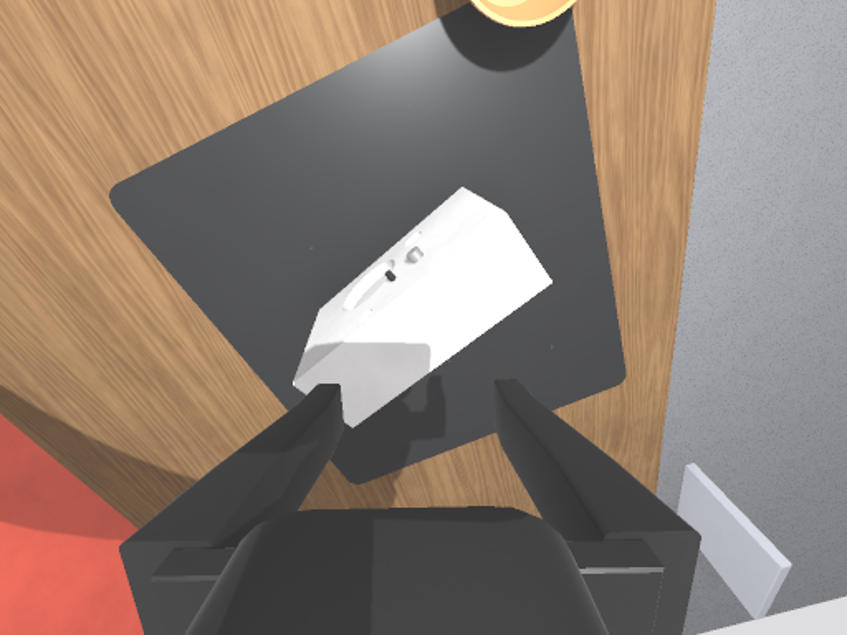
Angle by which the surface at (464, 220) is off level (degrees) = 90
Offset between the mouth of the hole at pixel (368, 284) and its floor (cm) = 0.9
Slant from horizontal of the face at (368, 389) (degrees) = 0
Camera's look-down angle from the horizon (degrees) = 62
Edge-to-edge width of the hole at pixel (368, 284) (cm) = 5.1
